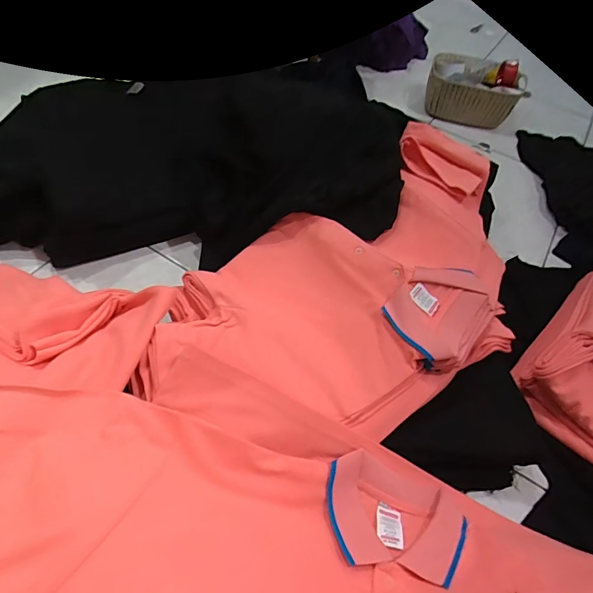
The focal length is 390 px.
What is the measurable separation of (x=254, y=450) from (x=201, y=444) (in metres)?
0.063

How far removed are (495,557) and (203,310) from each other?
1.556 ft

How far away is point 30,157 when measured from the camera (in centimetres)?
70.2

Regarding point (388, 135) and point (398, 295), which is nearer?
point (398, 295)

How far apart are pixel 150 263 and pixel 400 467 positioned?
1.813ft

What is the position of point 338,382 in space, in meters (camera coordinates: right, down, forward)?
(0.057, 0.117, 0.532)

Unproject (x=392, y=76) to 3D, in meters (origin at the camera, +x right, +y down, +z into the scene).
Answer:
(0.291, -0.668, 1.191)

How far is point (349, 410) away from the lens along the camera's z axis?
512 mm

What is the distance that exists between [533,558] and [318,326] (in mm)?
375

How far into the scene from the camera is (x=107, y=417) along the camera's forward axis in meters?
0.445

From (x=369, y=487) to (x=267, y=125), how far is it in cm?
57.6

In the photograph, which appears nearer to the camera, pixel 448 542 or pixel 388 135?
pixel 448 542

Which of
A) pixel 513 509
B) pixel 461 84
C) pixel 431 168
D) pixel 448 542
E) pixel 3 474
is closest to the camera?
pixel 3 474

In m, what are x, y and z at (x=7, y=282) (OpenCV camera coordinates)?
(-0.449, -0.022, 0.611)

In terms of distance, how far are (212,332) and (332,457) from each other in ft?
0.738

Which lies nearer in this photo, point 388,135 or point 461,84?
point 388,135

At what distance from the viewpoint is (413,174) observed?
2.316 ft

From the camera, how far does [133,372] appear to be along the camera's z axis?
493mm

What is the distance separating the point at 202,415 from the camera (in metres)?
0.466

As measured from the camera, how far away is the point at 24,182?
0.707 metres

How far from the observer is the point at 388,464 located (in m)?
0.514

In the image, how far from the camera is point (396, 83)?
1.191 meters

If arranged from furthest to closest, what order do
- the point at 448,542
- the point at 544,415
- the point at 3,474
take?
the point at 544,415, the point at 448,542, the point at 3,474
